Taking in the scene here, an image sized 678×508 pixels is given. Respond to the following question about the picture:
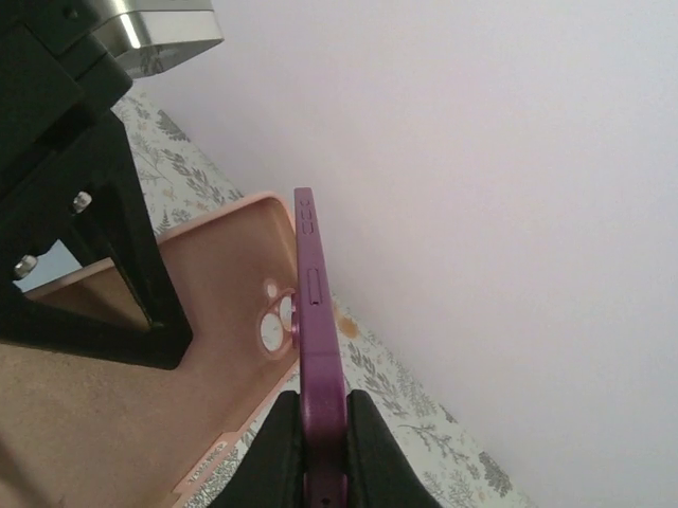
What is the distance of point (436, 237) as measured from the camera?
498 millimetres

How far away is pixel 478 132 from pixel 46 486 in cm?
41.9

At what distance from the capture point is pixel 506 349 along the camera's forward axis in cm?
51.5

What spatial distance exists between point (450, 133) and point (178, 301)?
36.4 centimetres

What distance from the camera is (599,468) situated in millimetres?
523

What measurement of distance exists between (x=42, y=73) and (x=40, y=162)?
0.024 meters

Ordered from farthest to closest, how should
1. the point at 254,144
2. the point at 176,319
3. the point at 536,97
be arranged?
the point at 254,144, the point at 536,97, the point at 176,319

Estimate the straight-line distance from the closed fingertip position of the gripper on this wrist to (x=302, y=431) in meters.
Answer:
0.020

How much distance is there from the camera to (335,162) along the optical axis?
0.517 meters

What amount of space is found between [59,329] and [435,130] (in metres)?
0.404

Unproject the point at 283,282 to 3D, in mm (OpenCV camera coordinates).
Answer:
(-25, 13, 206)

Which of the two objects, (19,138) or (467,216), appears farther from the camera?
(467,216)

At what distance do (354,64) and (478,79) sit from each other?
0.408ft

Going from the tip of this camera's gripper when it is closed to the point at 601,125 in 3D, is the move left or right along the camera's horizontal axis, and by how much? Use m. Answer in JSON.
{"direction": "right", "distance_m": 0.220}

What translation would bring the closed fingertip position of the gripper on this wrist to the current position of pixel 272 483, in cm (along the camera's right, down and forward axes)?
(-0.7, -0.5, -3.6)

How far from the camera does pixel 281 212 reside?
0.203m

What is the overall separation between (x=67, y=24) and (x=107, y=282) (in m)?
0.074

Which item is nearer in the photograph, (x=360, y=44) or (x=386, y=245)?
(x=360, y=44)

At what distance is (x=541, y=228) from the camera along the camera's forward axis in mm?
444

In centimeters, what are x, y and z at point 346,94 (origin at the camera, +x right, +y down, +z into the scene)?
(0.8, -16.7, 47.7)

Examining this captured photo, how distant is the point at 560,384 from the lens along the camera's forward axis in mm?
503

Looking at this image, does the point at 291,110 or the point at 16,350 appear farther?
the point at 291,110

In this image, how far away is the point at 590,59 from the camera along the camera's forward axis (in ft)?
1.219

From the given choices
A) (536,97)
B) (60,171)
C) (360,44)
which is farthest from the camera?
(360,44)

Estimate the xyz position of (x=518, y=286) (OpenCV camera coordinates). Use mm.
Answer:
(186, 34, 478)

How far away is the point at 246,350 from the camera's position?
0.606ft

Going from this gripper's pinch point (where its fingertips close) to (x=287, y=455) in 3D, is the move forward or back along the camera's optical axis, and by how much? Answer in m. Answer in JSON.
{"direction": "back", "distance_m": 0.029}
